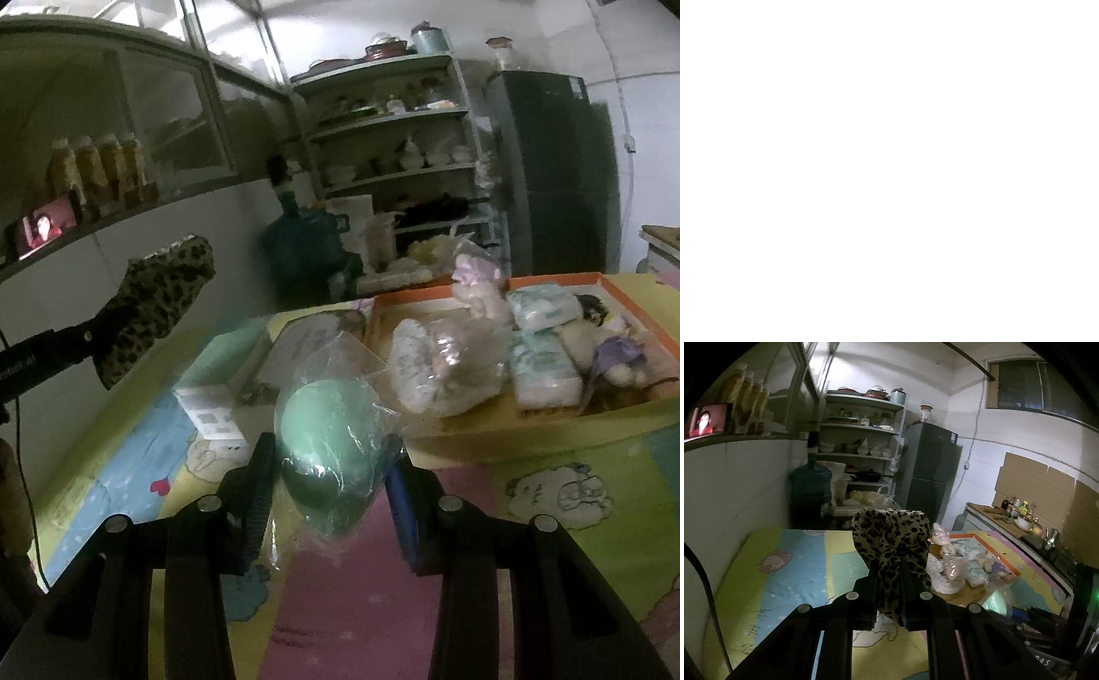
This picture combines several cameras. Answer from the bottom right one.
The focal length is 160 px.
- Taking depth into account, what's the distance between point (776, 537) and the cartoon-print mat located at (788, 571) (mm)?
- 138 millimetres.
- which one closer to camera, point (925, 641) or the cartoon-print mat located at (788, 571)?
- Point (925, 641).
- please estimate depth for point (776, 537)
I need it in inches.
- 13.6 inches.
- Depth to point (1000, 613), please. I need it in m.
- 0.133 metres.
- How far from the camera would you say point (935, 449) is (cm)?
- 180.2 centimetres.
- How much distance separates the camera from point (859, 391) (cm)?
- 159.8 centimetres.
